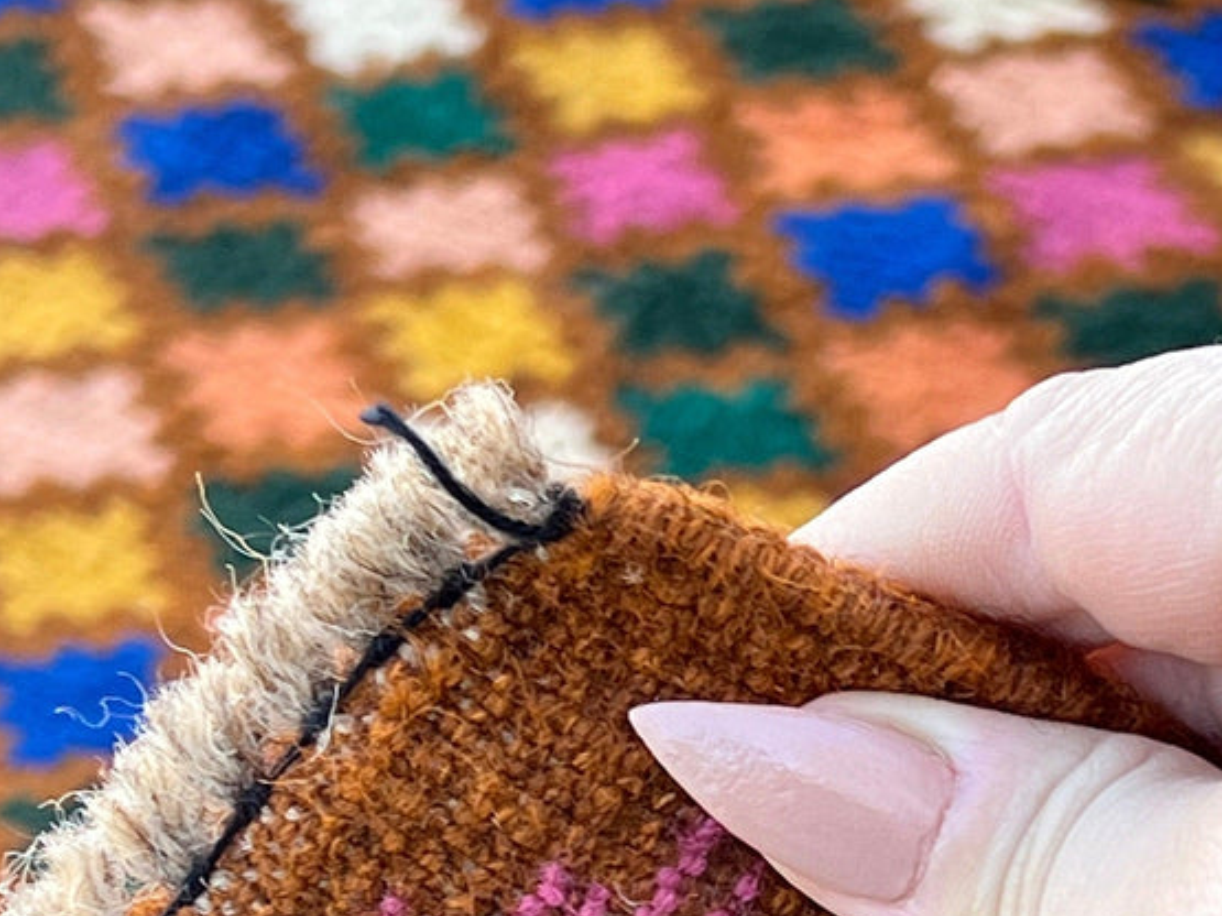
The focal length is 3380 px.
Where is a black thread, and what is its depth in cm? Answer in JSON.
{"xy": [452, 481], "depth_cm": 25.9}
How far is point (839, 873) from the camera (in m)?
0.267
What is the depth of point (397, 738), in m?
0.267
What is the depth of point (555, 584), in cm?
26.4
